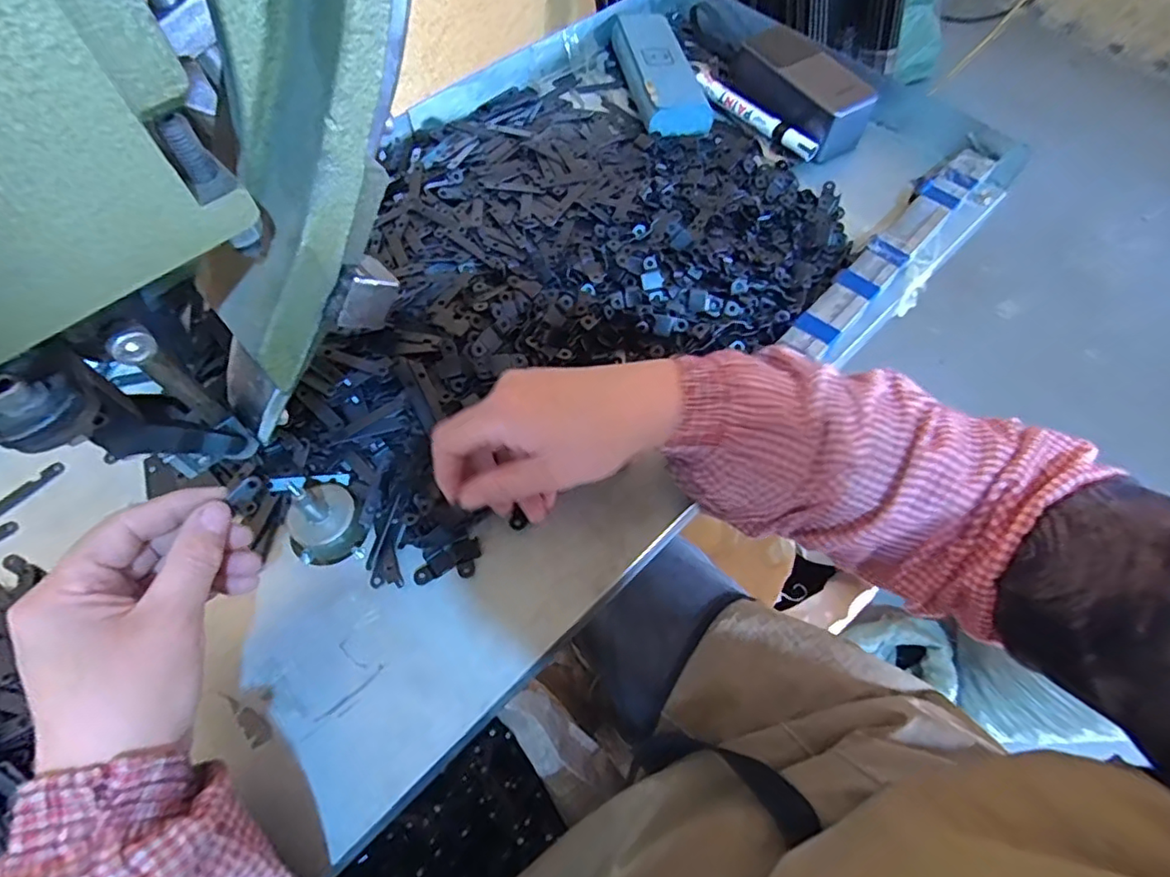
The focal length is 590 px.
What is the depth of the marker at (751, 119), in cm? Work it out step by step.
Edges: (696, 76), (816, 156)
Real span across the view: about 13.2 cm
Apparent span = sqrt((816 - 696)^2 + (156 - 76)^2) = 144 px
Depth = focal length * real span / apparent span = 590 * 13.2 / 144 = 54.1 cm
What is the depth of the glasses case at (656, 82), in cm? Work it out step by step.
Edges: (628, 14), (687, 135)
Real span across the view: about 13.0 cm
Apparent span = sqrt((687 - 628)^2 + (135 - 14)^2) = 135 px
Depth = focal length * real span / apparent span = 590 * 13.0 / 135 = 56.8 cm
